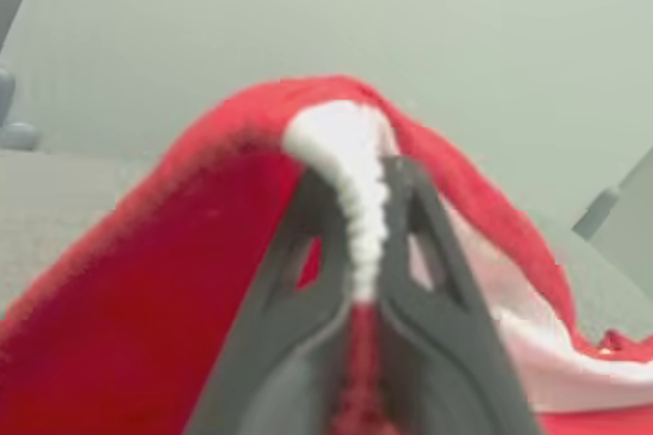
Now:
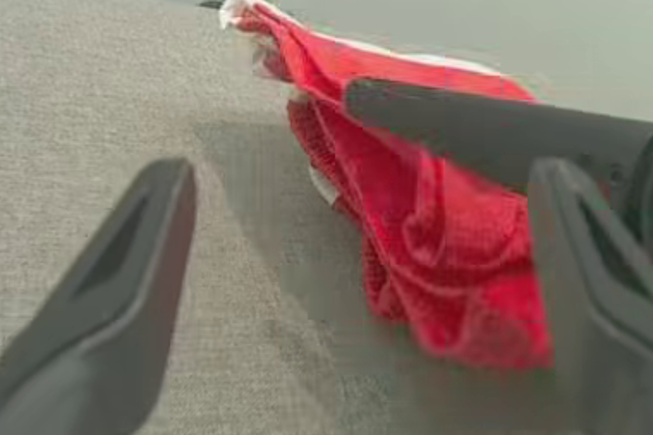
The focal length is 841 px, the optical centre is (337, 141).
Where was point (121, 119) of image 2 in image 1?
out of view
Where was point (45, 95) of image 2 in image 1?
out of view
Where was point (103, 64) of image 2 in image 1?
out of view
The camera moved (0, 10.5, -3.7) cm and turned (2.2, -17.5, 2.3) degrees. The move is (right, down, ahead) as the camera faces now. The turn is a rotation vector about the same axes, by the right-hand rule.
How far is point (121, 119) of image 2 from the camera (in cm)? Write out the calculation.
Match in image 1: out of view, so can't triangulate
Depth by eye ≈ 32.3 cm
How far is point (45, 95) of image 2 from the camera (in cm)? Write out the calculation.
Match in image 1: out of view, so can't triangulate
Depth by eye ≈ 32.1 cm
